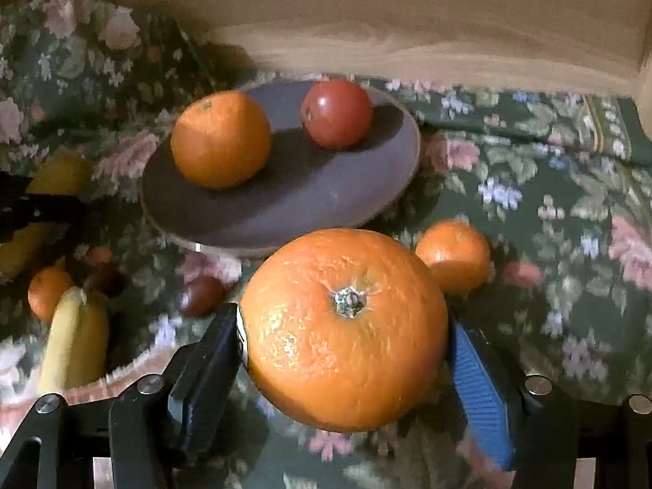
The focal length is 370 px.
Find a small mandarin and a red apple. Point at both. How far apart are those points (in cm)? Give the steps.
Small mandarin: at (454, 255), depth ≈ 16.2 cm
Red apple: at (336, 113), depth ≈ 23.3 cm
Gap across the image ≈ 10.0 cm
Depth gap = 23.3 - 16.2 = 7.1 cm
Total distance = sqrt(gap across the image^2 + depth gap^2) = sqrt(10.0^2 + 7.1^2) = 12.3 cm
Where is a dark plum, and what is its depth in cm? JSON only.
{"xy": [201, 294], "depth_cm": 17.4}
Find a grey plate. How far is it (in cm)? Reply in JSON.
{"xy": [291, 200], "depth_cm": 22.6}
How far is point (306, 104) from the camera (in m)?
0.241
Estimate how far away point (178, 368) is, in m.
0.078
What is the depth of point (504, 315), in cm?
16.5
